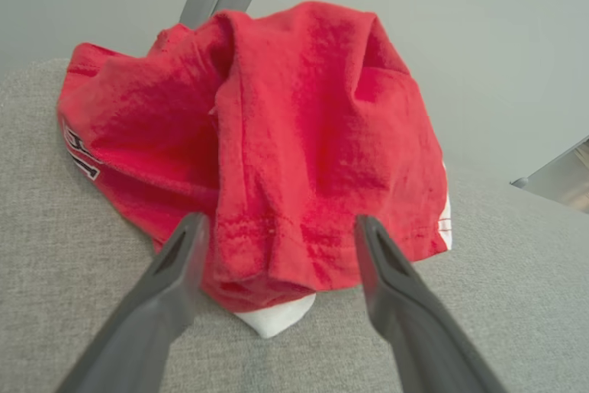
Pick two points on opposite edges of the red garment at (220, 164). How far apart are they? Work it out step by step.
Actual size ≈ 14.9 cm
Opposite edges: (102, 192), (427, 117)
Size in the image = √((427 - 102)² + (192 - 117)²) = 334 px
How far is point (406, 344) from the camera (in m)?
0.07
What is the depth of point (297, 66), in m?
0.13
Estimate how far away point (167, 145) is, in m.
0.15
